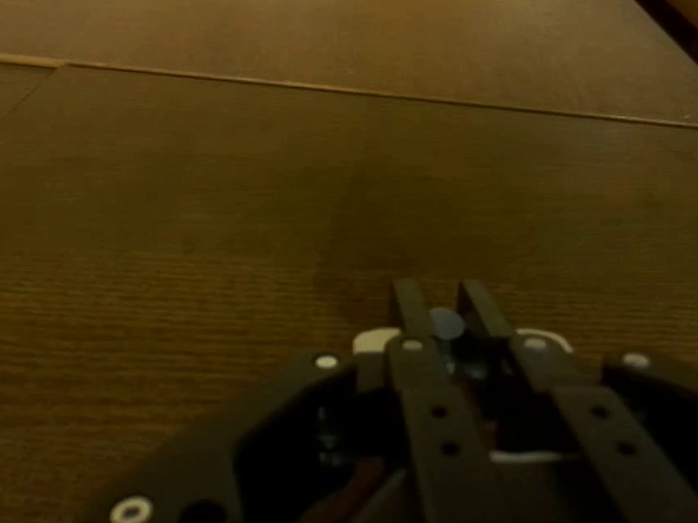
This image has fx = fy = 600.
### I want to know how far the spot at pixel (214, 29) is from the camera.
Roughly 13.8 inches

### Distance of the spot at pixel (433, 94) from the lens?
Roughly 12.2 inches

### Please determine whether the spot at pixel (28, 355) is closer to the camera than the spot at pixel (419, 476).
No

### Please estimate how far the spot at pixel (433, 94) lies from the spot at pixel (616, 190).
Roughly 4.1 inches

### Please give distance of the spot at pixel (214, 29) from the spot at pixel (28, 355).
Roughly 9.7 inches

### Please identify which of the spot at pixel (616, 190) and the spot at pixel (653, 450) is nearest the camera.
The spot at pixel (653, 450)

### the depth at the spot at pixel (297, 130)?
Roughly 10.7 inches

